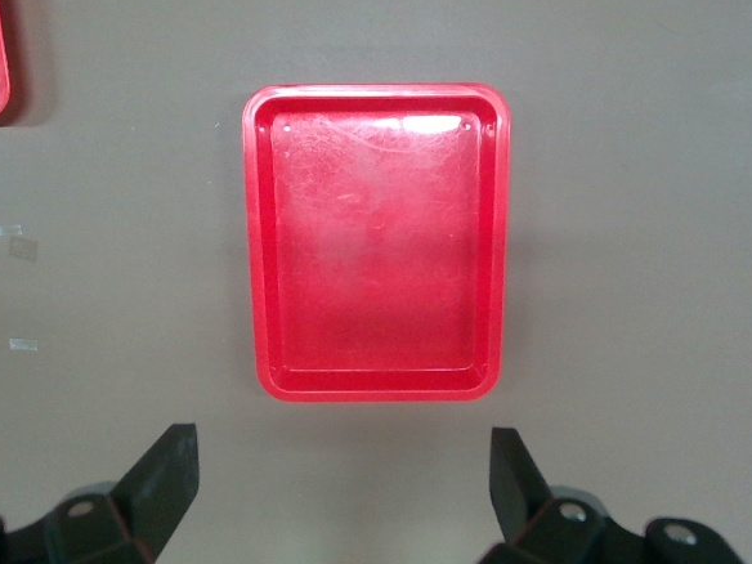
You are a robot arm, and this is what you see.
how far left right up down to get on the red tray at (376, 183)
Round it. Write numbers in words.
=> One centimetre to the right, then nine centimetres up.
